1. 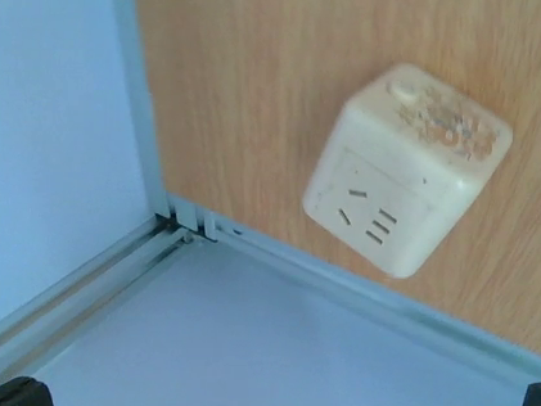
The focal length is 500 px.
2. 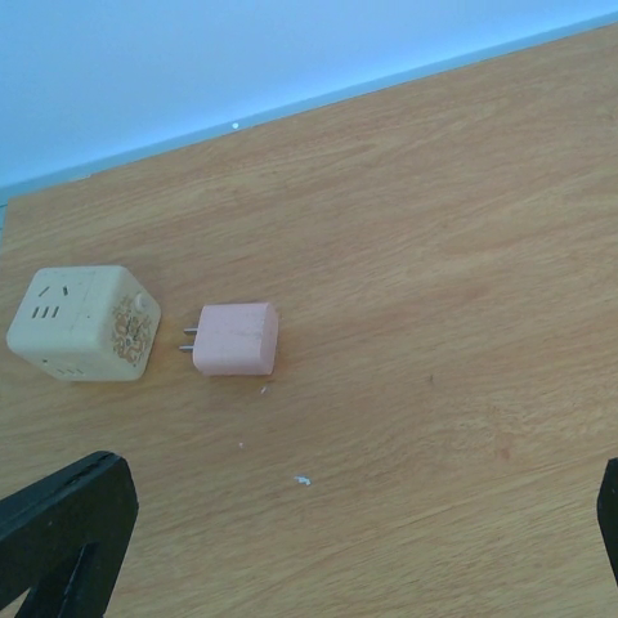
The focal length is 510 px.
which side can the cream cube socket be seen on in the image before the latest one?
right
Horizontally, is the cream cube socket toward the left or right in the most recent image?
left
